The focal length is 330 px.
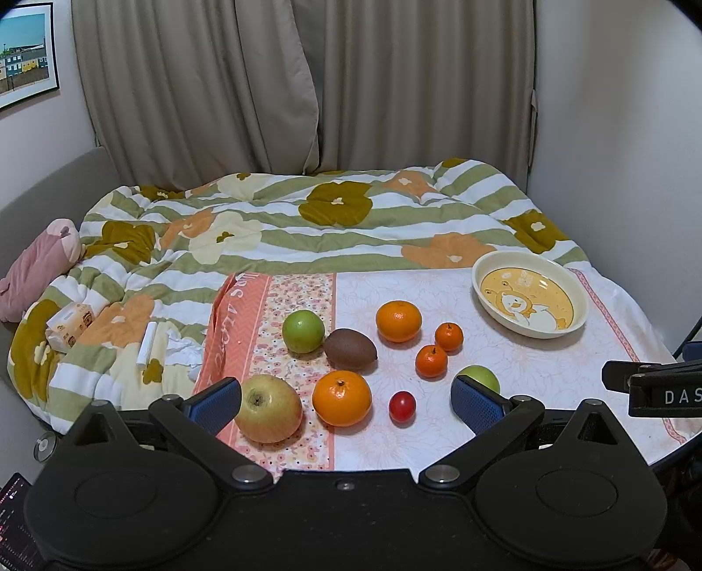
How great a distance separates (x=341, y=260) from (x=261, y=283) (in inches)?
14.95

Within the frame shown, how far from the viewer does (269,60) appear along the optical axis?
0.999 metres

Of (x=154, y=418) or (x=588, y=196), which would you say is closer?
(x=154, y=418)

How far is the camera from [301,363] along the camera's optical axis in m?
0.406

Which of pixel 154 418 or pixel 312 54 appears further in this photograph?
pixel 312 54

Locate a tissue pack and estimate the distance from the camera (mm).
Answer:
(70, 324), 630 mm

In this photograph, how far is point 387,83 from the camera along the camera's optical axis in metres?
1.191

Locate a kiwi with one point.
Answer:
(350,348)

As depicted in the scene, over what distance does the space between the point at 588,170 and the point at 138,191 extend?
1.903 metres

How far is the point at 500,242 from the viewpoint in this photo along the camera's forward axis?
2.905 feet

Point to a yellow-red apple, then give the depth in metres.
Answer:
[268,409], 0.298 metres

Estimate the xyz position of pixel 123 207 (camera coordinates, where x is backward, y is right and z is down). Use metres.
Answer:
(-1.087, -0.923, -0.404)

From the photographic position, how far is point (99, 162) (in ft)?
3.774

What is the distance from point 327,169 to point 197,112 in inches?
26.47

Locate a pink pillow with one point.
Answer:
(34, 267)

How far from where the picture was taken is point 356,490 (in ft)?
0.190

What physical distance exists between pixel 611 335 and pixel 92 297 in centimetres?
123.8

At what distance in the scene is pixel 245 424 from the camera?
0.977ft

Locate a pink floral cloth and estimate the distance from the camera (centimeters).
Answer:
[483, 352], 39.9 centimeters

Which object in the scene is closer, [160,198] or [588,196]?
[588,196]

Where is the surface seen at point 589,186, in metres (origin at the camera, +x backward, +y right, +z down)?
(-0.944, 0.945, -0.458)

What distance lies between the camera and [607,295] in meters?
0.455

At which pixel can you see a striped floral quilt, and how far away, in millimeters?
(307, 220), 1073 millimeters
